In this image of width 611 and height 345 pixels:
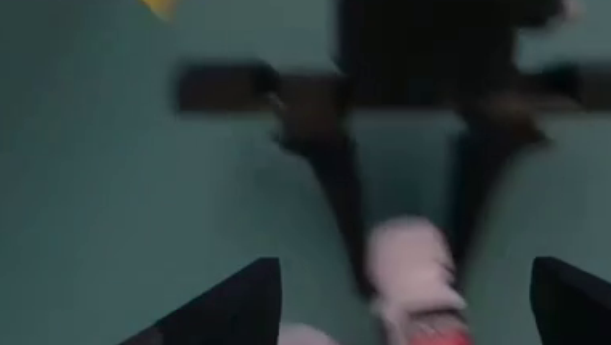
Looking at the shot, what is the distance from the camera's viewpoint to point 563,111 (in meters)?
0.19

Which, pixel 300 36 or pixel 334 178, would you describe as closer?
pixel 334 178

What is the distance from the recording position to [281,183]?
26.8 centimetres

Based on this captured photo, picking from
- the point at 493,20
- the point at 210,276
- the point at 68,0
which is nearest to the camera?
the point at 493,20

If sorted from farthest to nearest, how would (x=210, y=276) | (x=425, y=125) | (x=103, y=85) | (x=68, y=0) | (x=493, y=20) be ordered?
(x=68, y=0)
(x=103, y=85)
(x=425, y=125)
(x=210, y=276)
(x=493, y=20)

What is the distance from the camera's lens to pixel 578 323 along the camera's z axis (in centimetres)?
8.1

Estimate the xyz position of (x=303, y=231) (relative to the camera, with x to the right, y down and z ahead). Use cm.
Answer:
(0.0, 2.9, 25.4)

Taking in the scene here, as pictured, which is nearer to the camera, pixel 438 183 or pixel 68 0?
pixel 438 183

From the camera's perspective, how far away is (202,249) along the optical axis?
0.26 m

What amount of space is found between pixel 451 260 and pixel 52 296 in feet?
0.60

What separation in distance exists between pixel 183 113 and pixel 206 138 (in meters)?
0.09

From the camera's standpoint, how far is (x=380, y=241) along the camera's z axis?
8.47 inches

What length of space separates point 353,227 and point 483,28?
9.9 cm

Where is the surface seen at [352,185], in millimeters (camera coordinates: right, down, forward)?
(19, 5, 207)

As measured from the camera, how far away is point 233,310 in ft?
0.26

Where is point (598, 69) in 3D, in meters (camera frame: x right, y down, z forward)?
(0.105, -0.037, 0.177)

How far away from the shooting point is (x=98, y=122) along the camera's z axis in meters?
0.30

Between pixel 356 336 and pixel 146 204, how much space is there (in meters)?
0.12

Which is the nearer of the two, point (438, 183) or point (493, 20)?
point (493, 20)

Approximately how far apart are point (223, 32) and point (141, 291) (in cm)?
16.0

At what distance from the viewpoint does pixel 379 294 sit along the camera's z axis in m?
0.21

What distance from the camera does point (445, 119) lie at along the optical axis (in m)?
0.28

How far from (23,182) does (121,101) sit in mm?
65
